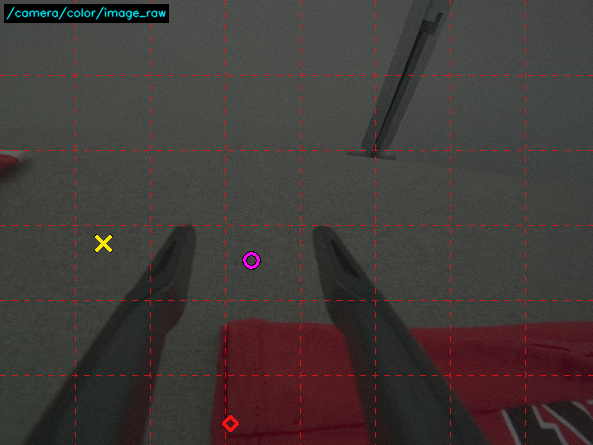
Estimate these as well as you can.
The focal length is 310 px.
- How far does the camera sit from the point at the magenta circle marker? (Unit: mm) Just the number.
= 210
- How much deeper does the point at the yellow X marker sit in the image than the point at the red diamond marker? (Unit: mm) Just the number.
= 71
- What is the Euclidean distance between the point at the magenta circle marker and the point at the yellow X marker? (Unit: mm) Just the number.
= 101
